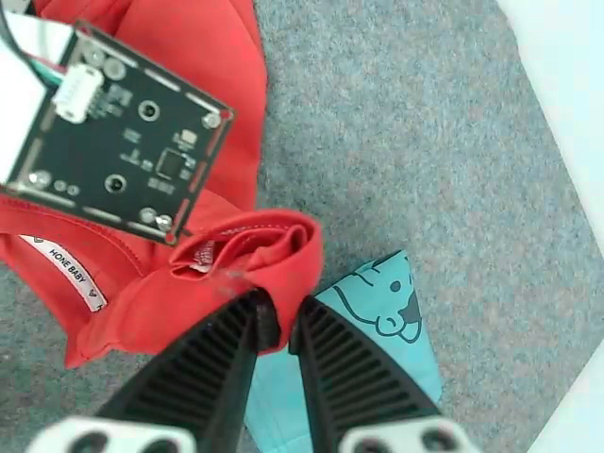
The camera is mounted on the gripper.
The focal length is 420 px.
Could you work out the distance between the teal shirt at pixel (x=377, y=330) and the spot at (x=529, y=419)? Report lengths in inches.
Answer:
10.9 in
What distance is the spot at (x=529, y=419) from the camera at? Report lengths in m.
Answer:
0.484 m
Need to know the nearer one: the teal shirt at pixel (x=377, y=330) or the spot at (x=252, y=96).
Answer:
The spot at (x=252, y=96)
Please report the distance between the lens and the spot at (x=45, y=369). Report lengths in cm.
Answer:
25.5 cm
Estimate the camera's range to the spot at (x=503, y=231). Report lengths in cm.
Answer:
42.4 cm
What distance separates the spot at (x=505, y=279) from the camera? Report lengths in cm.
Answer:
43.4 cm
